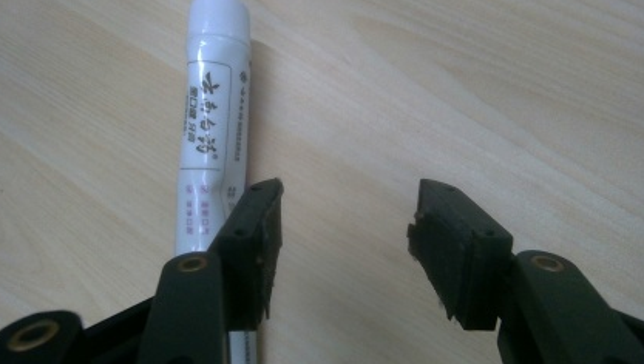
Guess how far the surface at x=533, y=264 is from the lens.
1. 41 mm
2. 67 mm
2. 67 mm
Going by depth from the camera, is the tube at x=212, y=121 the nearer one relative to the surface at x=309, y=141?
1. Yes
2. No
1. Yes
I'd like to know which is nearer the camera: the surface at x=328, y=17 or the surface at x=598, y=147.
1. the surface at x=328, y=17
2. the surface at x=598, y=147
2. the surface at x=598, y=147
What's the as-the-crow-flies distance from the tube at x=212, y=121 to the surface at x=309, y=141?
1. 31 mm
2. 20 mm
3. 72 mm
4. 47 mm
4. 47 mm
Please report the distance between the lens and the surface at x=340, y=111.
1. 160 mm
2. 37 mm
3. 98 mm
4. 60 mm
1. 160 mm
Quick one: depth of the surface at x=439, y=73?
1. 32 mm
2. 155 mm
3. 71 mm
4. 15 mm
2. 155 mm
What distance is the surface at x=440, y=164 from the camera at?
1. 151 mm
2. 213 mm
1. 151 mm
